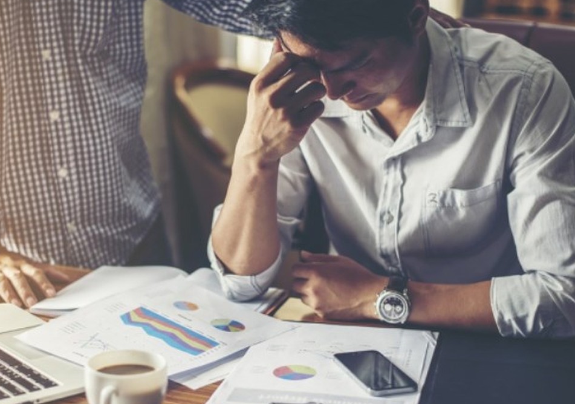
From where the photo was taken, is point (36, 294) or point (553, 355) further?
point (36, 294)

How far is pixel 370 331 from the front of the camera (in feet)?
4.33

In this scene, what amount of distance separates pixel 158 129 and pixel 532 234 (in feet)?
6.56

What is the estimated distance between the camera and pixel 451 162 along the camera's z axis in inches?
59.5

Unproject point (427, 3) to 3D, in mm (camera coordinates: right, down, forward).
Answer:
(236, -334, 1432)

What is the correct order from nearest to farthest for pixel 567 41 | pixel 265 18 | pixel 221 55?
pixel 265 18
pixel 567 41
pixel 221 55

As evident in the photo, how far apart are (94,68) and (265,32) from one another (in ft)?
1.35

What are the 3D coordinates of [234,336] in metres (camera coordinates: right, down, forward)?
(-0.08, 0.21, 1.30)

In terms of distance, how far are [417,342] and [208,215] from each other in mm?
1845

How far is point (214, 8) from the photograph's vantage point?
6.57 ft

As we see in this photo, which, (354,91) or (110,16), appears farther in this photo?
(110,16)

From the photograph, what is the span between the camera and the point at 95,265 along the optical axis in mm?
1969

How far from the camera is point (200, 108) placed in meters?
3.19

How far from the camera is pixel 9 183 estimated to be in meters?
1.85

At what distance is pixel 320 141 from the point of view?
1629mm

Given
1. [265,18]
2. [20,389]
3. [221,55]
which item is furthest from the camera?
[221,55]

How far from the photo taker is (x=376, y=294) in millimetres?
1360

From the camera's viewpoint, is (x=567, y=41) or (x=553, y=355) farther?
(x=567, y=41)

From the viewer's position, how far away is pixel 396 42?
4.56 feet

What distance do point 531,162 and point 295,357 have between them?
52cm

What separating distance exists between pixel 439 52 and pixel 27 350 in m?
0.86

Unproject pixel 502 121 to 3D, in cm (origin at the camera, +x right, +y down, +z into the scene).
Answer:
(37, -14, 146)

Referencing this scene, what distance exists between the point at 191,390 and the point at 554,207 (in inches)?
25.4
